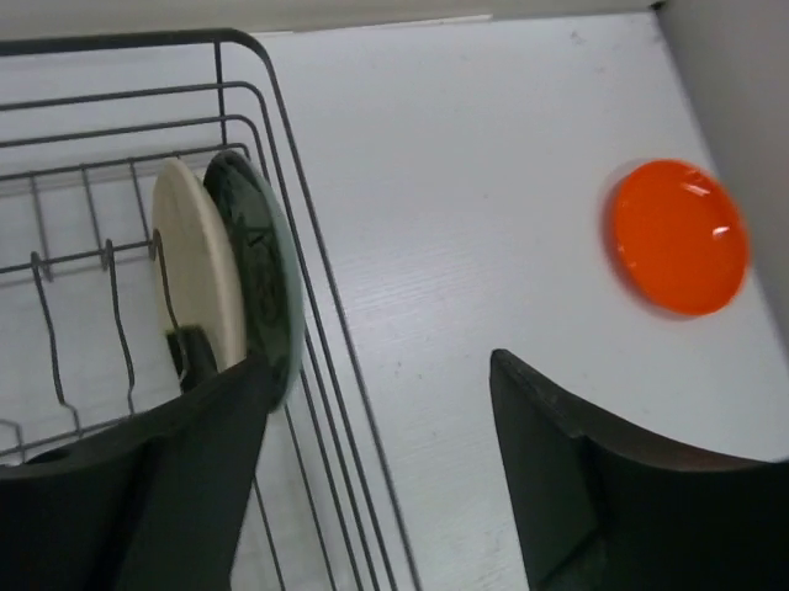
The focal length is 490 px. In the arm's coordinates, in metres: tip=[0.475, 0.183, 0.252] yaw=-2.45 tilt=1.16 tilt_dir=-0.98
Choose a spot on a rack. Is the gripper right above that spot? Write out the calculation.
Rack: at (96, 159)
Going straight down, the gripper lands at: (324, 403)
Gap right in the image ≈ -0.166 m
Gap up in the image ≈ 0.166 m
Image right, in the arm's axes = (cos(yaw), sin(yaw)) = (cos(-2.45), sin(-2.45)) = (-0.770, -0.638)
Image up, in the arm's axes = (-sin(yaw), cos(yaw)) = (0.638, -0.770)
Move = gap right · image right + gap up · image up = -0.166 · (-0.770, -0.638) + 0.166 · (0.638, -0.770) = (0.234, -0.022) m
New position = tip + move = (0.475, 0.183) + (0.234, -0.022) = (0.709, 0.161) m
Length of the move = √(0.234² + (-0.022)²) = 0.235 m
Lined up (within 0.02 m)? 0.235 ≥ 0.02, so no
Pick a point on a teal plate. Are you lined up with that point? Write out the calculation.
Teal plate: at (255, 222)
Going straight down, the gripper lands at: (324, 403)
Gap right in the image ≈ -0.045 m
Gap up in the image ≈ 0.076 m
Image right, in the arm's axes = (cos(yaw), sin(yaw)) = (cos(-2.45), sin(-2.45)) = (-0.770, -0.638)
Image up, in the arm's axes = (-sin(yaw), cos(yaw)) = (0.638, -0.770)
Move = gap right · image right + gap up · image up = -0.045 · (-0.770, -0.638) + 0.076 · (0.638, -0.770) = (0.083, -0.030) m
New position = tip + move = (0.475, 0.183) + (0.083, -0.030) = (0.558, 0.153) m
Length of the move = √(0.083² + (-0.030)²) = 0.088 m
Lined up (within 0.02 m)? 0.088 ≥ 0.02, so no
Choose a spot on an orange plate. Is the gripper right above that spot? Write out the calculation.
Orange plate: at (681, 237)
Going straight down, the gripper lands at: (324, 403)
Gap right in the image ≈ 0.331 m
Gap up in the image ≈ 0.157 m
Image right, in the arm's axes = (cos(yaw), sin(yaw)) = (cos(-2.45), sin(-2.45)) = (-0.770, -0.638)
Image up, in the arm's axes = (-sin(yaw), cos(yaw)) = (0.638, -0.770)
Move = gap right · image right + gap up · image up = 0.331 · (-0.770, -0.638) + 0.157 · (0.638, -0.770) = (-0.155, -0.332) m
New position = tip + move = (0.475, 0.183) + (-0.155, -0.332) = (0.320, -0.149) m
Length of the move = √((-0.155)² + (-0.332)²) = 0.366 m
Lined up (within 0.02 m)? 0.366 ≥ 0.02, so no
